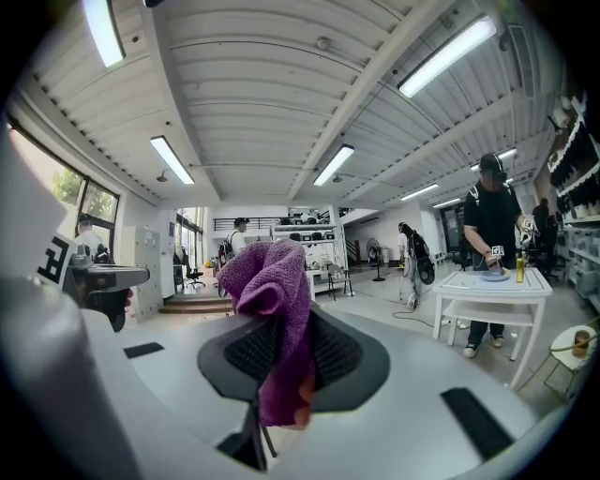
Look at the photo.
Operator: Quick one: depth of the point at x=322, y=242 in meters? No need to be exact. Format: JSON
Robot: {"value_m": 3.8}
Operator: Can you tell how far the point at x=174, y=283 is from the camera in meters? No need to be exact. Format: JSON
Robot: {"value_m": 3.4}
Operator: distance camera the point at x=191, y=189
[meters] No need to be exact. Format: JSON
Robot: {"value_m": 3.0}
